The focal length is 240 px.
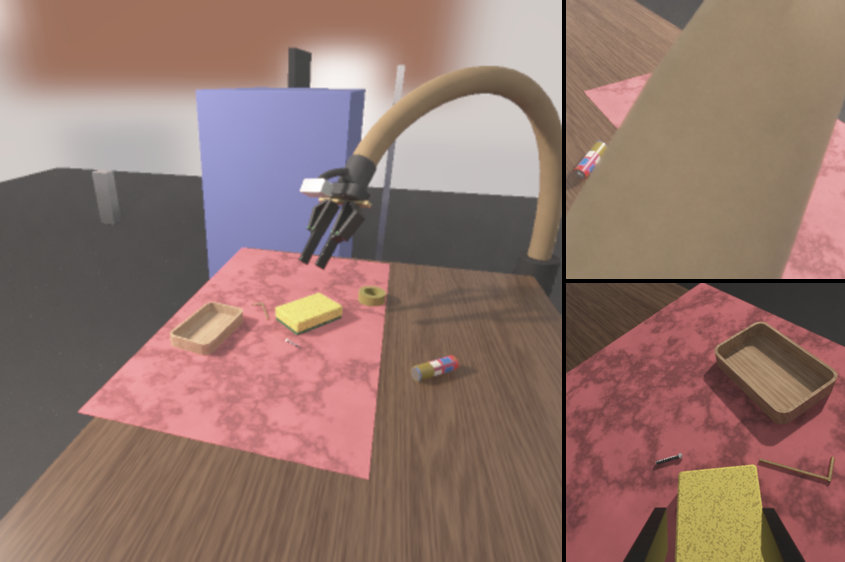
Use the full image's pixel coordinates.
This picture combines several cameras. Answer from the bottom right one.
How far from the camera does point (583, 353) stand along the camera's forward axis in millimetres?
364

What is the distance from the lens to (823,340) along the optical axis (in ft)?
0.93

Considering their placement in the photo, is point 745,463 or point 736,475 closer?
point 736,475

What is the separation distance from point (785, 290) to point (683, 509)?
5.851ft

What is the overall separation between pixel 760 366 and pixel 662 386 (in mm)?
120

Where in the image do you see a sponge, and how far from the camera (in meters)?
[719,515], 0.179 meters

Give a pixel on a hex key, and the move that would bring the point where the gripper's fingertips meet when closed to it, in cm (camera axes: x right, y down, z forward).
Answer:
(805,472), offset (8.2, -0.4, 9.9)

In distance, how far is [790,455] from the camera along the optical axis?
0.715 feet

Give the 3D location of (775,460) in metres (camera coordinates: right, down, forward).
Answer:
(0.064, 0.036, 0.218)

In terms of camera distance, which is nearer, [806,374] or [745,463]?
[745,463]

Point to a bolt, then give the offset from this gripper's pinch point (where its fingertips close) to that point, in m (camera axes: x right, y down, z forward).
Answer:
(670, 458), offset (-0.038, -0.011, 0.131)

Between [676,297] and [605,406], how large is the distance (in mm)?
223

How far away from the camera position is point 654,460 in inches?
9.62

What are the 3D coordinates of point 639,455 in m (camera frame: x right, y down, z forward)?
(-0.069, 0.034, 0.251)

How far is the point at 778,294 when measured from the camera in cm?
157.9

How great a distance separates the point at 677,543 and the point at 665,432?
0.383 ft

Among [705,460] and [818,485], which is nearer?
[818,485]

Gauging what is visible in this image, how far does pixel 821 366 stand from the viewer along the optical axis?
0.24 metres

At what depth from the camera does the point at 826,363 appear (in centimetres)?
26.4

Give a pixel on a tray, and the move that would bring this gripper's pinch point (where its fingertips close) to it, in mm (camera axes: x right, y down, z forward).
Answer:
[775, 371], offset (75, -104, 163)

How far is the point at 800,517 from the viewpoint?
0.19 metres
